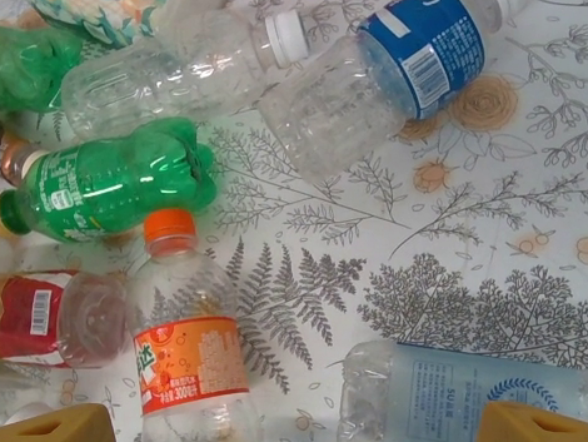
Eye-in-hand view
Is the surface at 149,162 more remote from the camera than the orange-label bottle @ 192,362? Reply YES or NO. YES.
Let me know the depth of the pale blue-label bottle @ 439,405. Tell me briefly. 0.209m, roughly.
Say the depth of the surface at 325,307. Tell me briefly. About 0.291m from the camera.
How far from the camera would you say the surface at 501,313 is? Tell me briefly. That's 0.262m.
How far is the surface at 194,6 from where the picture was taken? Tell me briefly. It's about 0.354m away.
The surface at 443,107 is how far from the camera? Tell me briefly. Roughly 0.309m.
